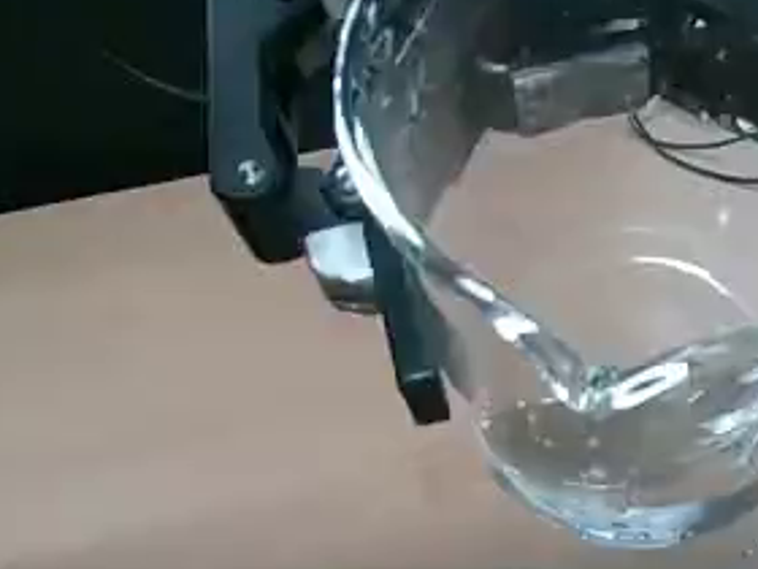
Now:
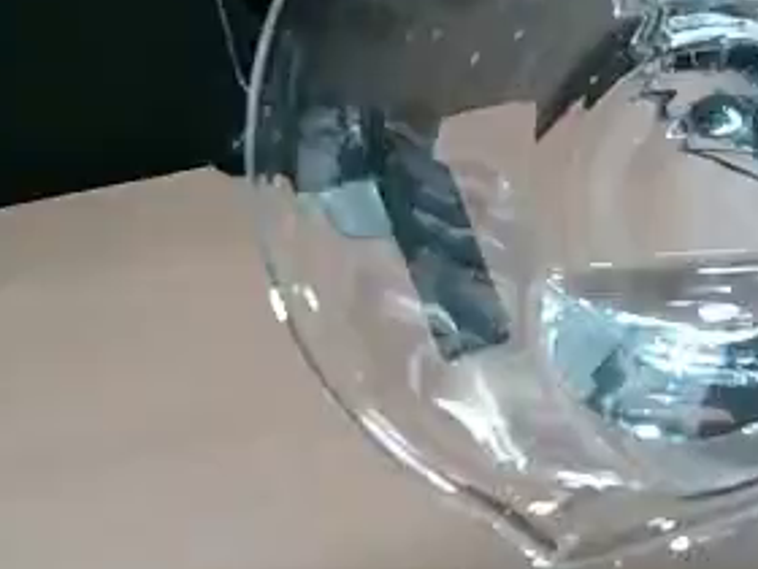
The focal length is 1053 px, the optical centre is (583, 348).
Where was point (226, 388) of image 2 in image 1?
[201, 393]
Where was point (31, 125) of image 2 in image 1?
[19, 135]
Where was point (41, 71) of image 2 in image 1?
[30, 82]
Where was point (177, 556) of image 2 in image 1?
[147, 555]
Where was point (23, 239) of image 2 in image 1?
[9, 247]
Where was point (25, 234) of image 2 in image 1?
[12, 242]
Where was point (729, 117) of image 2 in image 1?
moved
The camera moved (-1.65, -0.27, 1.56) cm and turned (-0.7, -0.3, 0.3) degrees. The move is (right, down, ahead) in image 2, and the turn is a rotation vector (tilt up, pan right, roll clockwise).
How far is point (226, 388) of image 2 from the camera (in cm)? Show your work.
In image 1: (201, 393)
Lens distortion: small
Corrected for the turn = (201, 393) rotated by (0.7, 0.3, -0.3) degrees = (208, 382)
Parallax in x = 208 - 226 = -18 px
Pixels from centre = 208 - 583 = -375 px
Depth = (focal length × move right - pixels from centre × move ahead) / parallax = (1053 × (-1.65) - (-375) × 1.56) / (-18) = (-1737.45 - (-585)) / (-18) = -1152.45 / (-18) = 64.0 cm
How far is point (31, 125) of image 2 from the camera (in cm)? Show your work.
In image 1: (19, 135)
Lens distortion: small
Corrected for the turn = (19, 135) rotated by (0.7, 0.3, -0.3) degrees = (24, 125)
Parallax in x = 24 - 31 = -7 px, too small to triangulate
Depth by eye ≈ 115.9 cm
